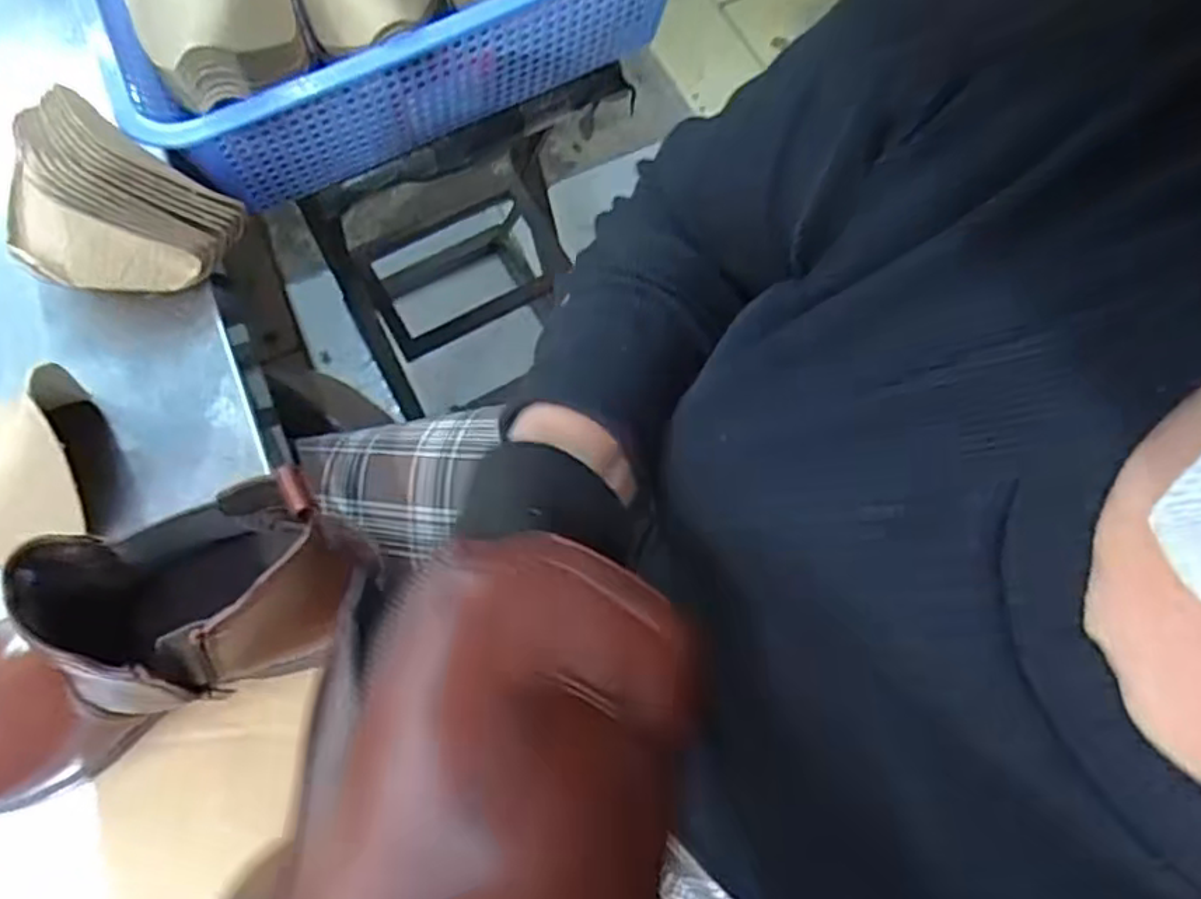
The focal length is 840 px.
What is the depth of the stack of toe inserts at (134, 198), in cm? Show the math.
Opposite edges: (13, 120), (222, 262)
Real span ~ 15.8 cm
Span in the image = sqrt((222 - 13)**2 + (262 - 120)**2) = 253 px
Distance from the camera = focal length * real span / span in the image = 840 * 15.8 / 253 = 52.5 cm
